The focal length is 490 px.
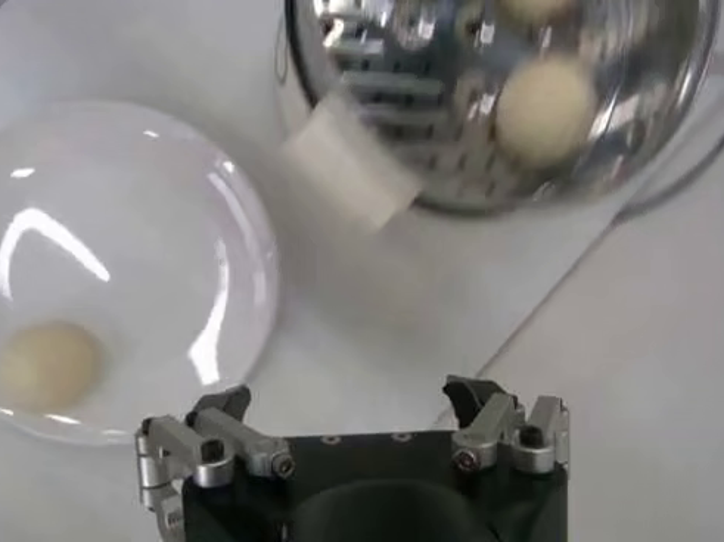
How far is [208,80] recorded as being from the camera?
0.467 m

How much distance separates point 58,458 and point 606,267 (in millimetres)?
644

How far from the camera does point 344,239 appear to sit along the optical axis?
1.705ft

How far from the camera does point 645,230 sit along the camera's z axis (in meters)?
0.627

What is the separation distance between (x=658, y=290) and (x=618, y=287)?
0.061 meters

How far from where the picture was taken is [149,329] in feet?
1.506

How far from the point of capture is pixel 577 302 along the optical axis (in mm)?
607

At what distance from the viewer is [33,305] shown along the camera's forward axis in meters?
0.426

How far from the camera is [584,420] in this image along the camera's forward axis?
62.1 centimetres

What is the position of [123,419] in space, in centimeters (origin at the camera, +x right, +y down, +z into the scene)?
(-23.4, 14.5, 45.3)

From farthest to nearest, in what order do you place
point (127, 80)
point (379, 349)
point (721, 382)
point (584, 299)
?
point (721, 382) → point (584, 299) → point (379, 349) → point (127, 80)

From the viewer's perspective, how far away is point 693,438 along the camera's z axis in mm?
673

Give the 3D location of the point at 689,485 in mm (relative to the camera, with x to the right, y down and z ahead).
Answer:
(437, 288, 675)

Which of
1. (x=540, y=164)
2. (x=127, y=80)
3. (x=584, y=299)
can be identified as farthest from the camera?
(x=584, y=299)

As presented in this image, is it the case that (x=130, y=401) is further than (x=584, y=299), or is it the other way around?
(x=584, y=299)

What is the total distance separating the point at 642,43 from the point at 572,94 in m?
0.097

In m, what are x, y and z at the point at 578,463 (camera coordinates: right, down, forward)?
(0.270, 0.241, 0.622)

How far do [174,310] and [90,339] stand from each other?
3.25 inches

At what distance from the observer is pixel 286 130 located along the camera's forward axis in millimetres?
493

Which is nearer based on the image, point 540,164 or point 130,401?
point 540,164

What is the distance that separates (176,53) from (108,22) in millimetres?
65

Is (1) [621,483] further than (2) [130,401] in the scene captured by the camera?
Yes

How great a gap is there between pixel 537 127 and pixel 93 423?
46.9 centimetres
